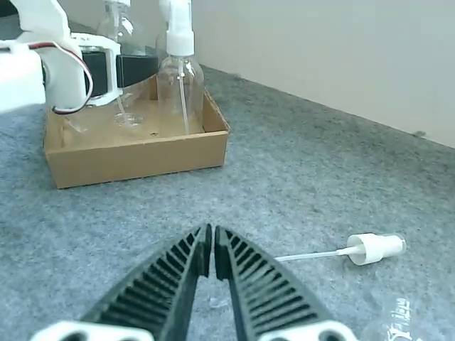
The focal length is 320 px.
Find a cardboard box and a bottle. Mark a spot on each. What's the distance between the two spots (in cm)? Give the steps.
Cardboard box: at (119, 153), depth ≈ 26.7 cm
Bottle: at (180, 74), depth ≈ 27.3 cm
Gap in the image plane ≈ 8.4 cm
Depth gap = 27.3 − 26.7 = 0.6 cm
Total distance = √(gap in the image plane² + depth gap²) = √(8.4² + 0.6²) = 8.4 cm
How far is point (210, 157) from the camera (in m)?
0.31
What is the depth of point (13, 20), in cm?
58.2
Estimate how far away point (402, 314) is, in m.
0.22
